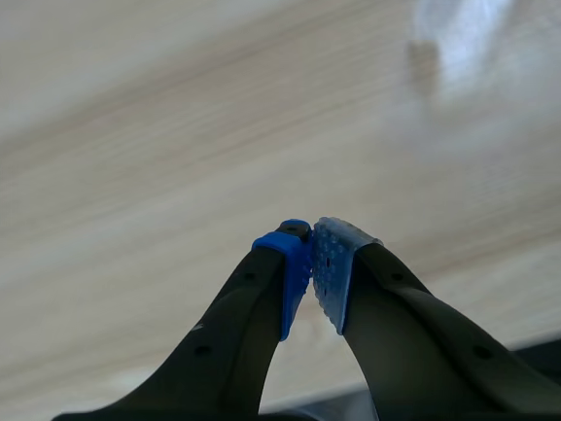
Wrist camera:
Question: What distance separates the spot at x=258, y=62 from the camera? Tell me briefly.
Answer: Close to 21.3 centimetres.

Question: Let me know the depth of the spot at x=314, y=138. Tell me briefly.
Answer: 19.7 centimetres from the camera.

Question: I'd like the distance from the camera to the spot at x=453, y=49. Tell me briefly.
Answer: Looks like 18.5 centimetres.

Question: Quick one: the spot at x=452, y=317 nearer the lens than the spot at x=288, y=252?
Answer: Yes.

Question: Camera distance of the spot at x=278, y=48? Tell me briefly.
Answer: It's roughly 21.1 centimetres from the lens.

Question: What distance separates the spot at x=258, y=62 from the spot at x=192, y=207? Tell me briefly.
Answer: It comes to 8.8 centimetres.

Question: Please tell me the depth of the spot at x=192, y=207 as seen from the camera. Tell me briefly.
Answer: Maybe 20.9 centimetres.

